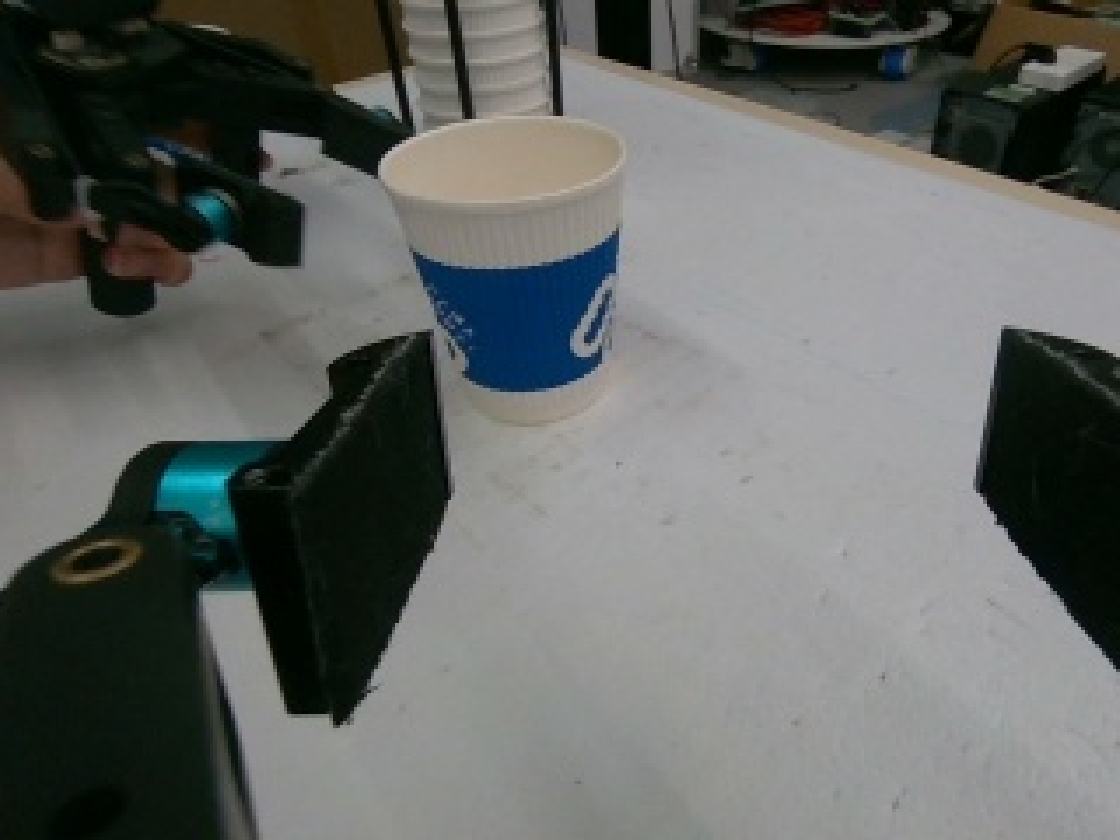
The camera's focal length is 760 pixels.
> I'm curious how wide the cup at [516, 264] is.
65 mm.
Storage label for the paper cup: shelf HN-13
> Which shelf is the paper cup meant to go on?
The paper cup should go on shelf HN-13.
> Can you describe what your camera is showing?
A paper cup stands on a pale tabletop just beyond the open black gripper jaws, with a stack of cups, a hand holding a black mechanical device, and some equipment in the background.
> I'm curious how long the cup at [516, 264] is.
108 mm.
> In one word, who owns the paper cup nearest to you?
Unknown
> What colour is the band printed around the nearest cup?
The band is blue.
